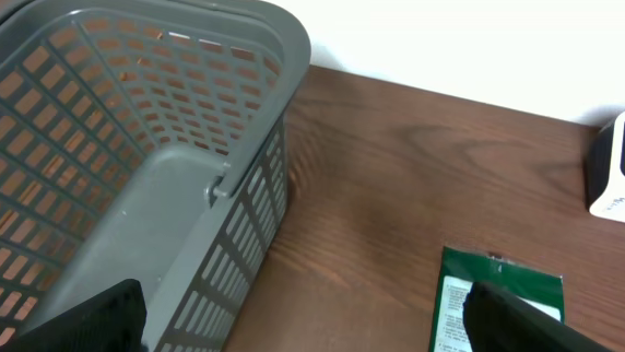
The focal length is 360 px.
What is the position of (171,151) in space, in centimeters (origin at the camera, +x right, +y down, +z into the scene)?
(-21.8, -3.8, 54.0)

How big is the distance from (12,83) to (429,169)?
1.665ft

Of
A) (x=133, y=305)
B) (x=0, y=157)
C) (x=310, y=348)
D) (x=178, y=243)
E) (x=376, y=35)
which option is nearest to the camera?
(x=133, y=305)

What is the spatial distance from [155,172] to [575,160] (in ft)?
2.03

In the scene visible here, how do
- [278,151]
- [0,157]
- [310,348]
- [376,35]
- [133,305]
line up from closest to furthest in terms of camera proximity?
[133,305], [278,151], [0,157], [310,348], [376,35]

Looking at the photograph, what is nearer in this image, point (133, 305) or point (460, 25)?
point (133, 305)

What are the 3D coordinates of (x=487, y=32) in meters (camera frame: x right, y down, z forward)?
(0.237, -0.195, 0.482)

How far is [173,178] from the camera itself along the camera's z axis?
52.5 cm

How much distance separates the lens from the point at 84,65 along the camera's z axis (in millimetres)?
388

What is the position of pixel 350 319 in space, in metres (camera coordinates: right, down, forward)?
(0.045, 0.173, 0.429)

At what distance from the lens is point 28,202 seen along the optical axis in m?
0.38

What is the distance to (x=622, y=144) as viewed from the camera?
0.44m

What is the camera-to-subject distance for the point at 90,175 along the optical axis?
1.460ft

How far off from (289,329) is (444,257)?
0.707ft

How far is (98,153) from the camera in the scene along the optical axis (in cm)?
44.7

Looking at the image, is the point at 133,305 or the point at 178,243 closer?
the point at 133,305

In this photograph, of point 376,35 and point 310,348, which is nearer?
point 310,348

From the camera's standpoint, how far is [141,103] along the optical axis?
46.1 cm

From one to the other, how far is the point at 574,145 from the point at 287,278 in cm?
46.0

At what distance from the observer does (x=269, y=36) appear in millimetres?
289

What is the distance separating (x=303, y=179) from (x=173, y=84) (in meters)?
0.22

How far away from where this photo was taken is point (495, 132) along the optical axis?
1.805 ft

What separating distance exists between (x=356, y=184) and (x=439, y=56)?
0.23 metres
